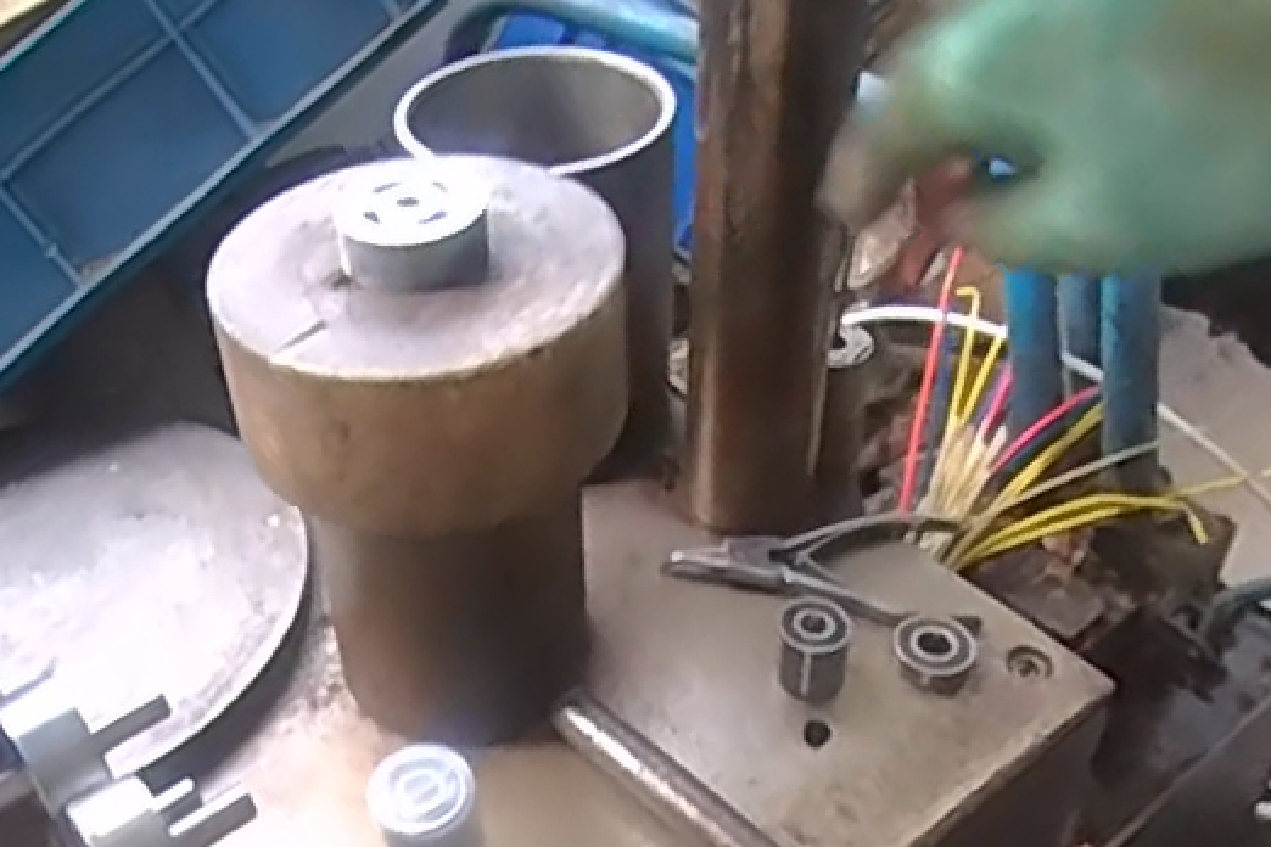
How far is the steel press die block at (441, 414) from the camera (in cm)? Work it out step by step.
Opposite edges: (416, 158), (416, 739)
True size ≈ 23.0 cm
Apparent size = 739 - 158 = 581 px
Focal length ≈ 1370 px
Depth = focal length * true size / apparent size = 1370 * 23.0 / 581 = 54.2 cm
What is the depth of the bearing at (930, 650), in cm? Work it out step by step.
Opposite edges: (893, 652), (978, 652)
True size ≈ 3.8 cm
Apparent size = 978 - 893 = 85 px
Depth = focal length * true size / apparent size = 1370 * 3.8 / 85 = 61.2 cm
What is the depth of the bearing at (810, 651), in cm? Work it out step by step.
Opposite edges: (814, 597), (814, 706)
True size ≈ 4.7 cm
Apparent size = 706 - 597 = 109 px
Depth = focal length * true size / apparent size = 1370 * 4.7 / 109 = 59.1 cm
